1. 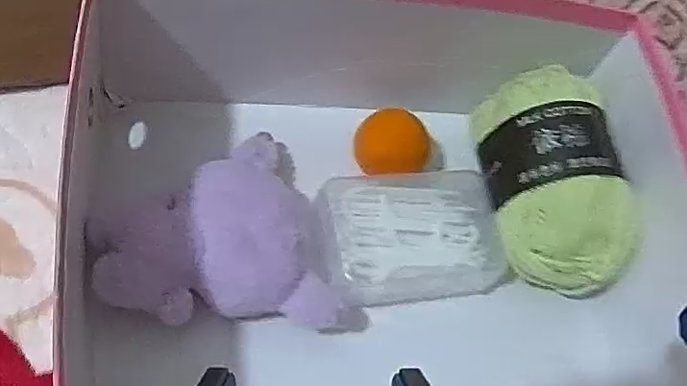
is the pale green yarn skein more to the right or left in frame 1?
Right
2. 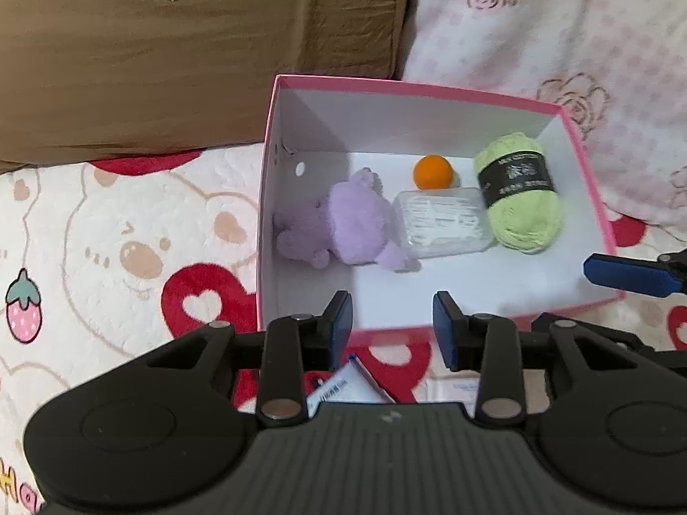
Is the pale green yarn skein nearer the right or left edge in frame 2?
Right
